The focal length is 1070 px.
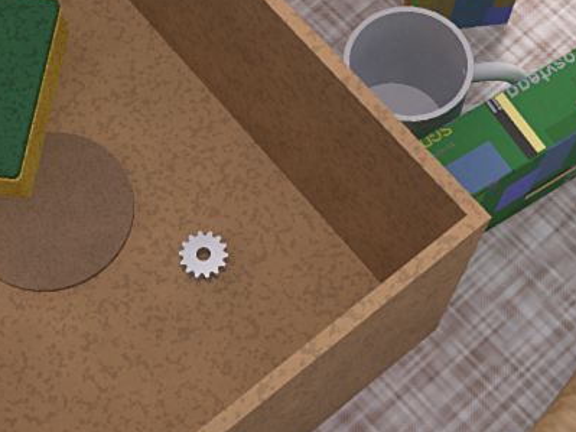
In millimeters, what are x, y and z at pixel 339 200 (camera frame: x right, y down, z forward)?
(27, -8, 559)

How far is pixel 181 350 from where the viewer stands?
0.580 m

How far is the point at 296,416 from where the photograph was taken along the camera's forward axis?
489mm

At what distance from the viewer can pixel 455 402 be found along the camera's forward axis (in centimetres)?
57.3

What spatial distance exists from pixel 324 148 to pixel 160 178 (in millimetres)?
128

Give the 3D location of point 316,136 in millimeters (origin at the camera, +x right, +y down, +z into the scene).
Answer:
(14, -39, 524)

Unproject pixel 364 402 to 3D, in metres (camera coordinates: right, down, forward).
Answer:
(0.041, 0.099, 0.573)

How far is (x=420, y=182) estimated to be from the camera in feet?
1.474

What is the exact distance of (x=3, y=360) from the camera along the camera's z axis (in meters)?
0.578

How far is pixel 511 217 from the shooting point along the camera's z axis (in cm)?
61.1

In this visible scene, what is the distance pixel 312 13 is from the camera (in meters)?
0.660

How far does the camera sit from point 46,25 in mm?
608

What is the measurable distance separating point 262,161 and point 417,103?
9.8cm

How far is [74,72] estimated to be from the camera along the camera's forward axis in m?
0.641

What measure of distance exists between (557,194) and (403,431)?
164mm
